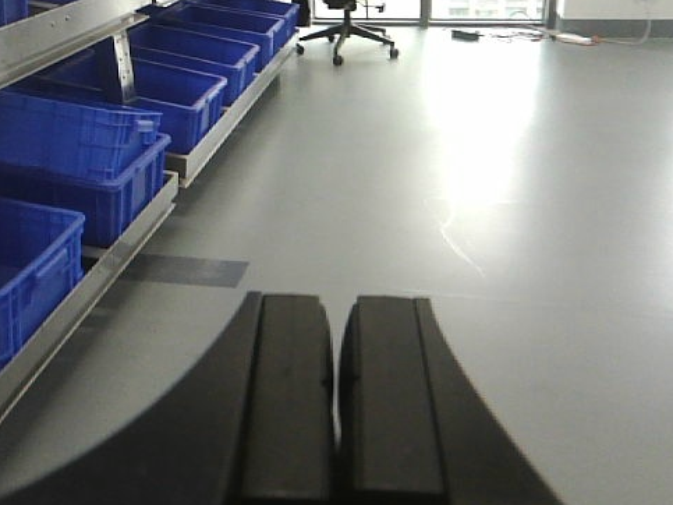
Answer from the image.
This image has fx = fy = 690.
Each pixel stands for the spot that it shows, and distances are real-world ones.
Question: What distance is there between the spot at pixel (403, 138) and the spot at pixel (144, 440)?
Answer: ~3.25 m

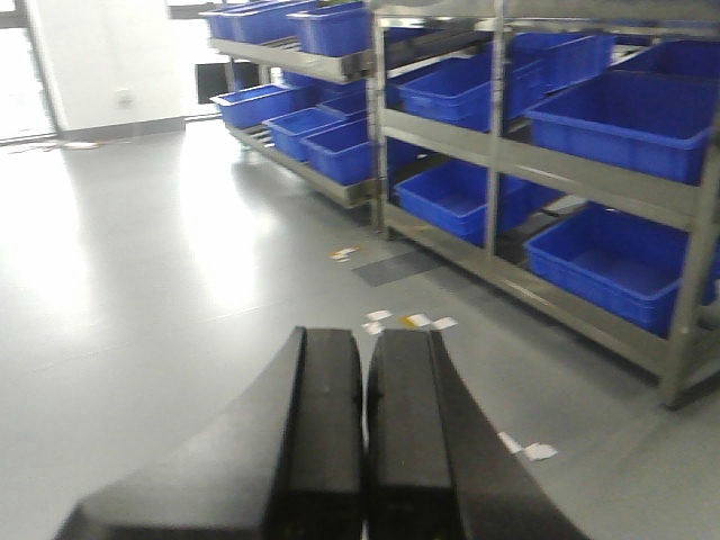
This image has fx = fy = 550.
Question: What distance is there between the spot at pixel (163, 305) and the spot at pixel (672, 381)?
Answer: ~1.57 m

